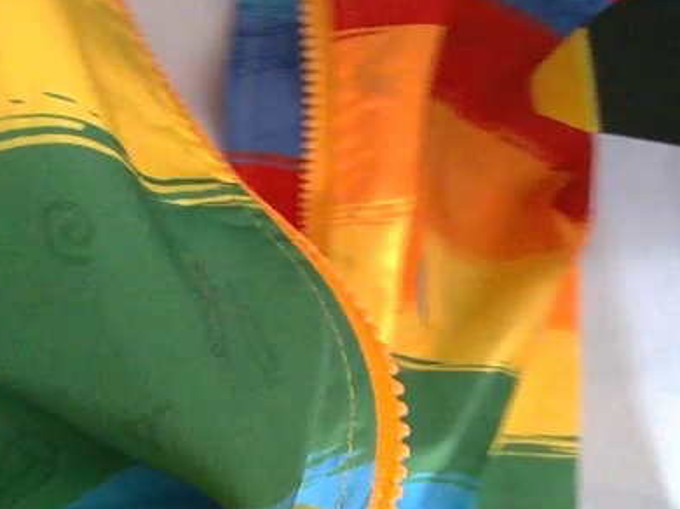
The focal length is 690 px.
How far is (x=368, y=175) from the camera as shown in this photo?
0.227 metres

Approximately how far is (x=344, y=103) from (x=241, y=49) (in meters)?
0.038

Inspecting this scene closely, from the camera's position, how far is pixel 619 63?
0.234 meters

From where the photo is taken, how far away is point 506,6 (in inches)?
12.74

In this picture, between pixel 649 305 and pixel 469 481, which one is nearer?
pixel 469 481

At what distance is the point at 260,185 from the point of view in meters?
0.227

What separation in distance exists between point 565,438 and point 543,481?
2.5 cm

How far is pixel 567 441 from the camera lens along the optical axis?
339 mm

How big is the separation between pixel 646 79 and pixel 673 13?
0.065ft

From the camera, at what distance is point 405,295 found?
0.914 ft

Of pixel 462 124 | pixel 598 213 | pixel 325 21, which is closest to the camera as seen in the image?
pixel 325 21

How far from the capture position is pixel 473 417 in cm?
29.0

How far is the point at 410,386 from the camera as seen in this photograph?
10.90 inches

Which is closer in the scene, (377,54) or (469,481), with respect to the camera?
(377,54)

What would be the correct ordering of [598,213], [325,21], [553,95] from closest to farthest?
[325,21]
[553,95]
[598,213]

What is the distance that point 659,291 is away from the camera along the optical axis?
1.432ft

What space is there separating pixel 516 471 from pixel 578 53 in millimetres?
182

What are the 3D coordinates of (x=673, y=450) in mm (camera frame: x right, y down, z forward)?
(210, 125, 452)

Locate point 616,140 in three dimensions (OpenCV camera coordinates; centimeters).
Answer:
(15.2, -6.3, 40.3)

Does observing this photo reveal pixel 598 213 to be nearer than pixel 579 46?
No

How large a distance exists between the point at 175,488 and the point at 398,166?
0.160 meters

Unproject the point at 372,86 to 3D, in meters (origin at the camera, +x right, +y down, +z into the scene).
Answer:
(0.010, -0.053, 0.223)

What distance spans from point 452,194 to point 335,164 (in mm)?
95
